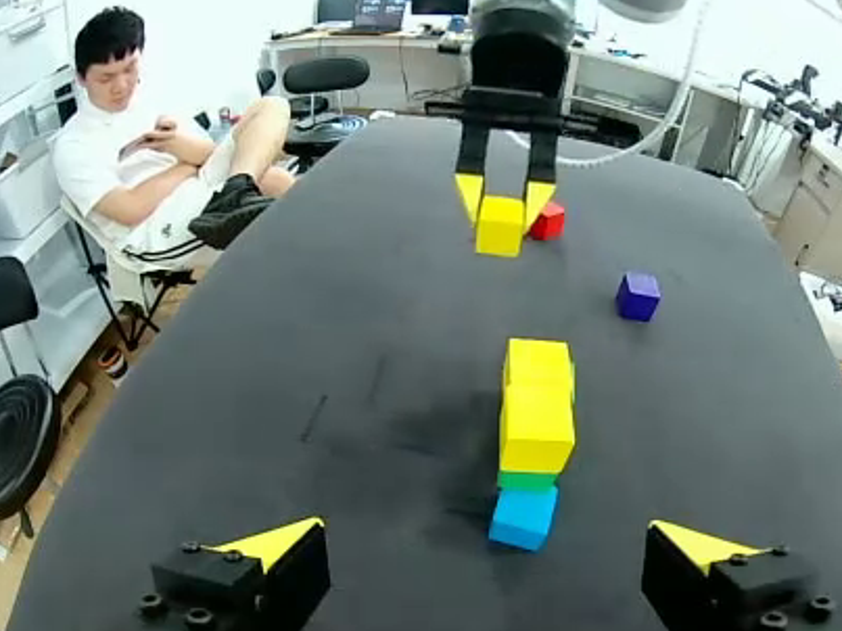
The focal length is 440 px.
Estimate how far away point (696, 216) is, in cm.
55.3
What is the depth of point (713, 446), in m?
0.30
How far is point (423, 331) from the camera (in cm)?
35.1
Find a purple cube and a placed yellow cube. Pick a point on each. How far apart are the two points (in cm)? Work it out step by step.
Purple cube: at (638, 295), depth ≈ 36.5 cm
Placed yellow cube: at (535, 362), depth ≈ 22.2 cm
Difference across the image ≈ 12.4 cm
Depth difference = 36.5 - 22.2 = 14.3 cm
Straight-line distance = √(difference across the image² + depth difference²) = √(12.4² + 14.3²) = 18.9 cm
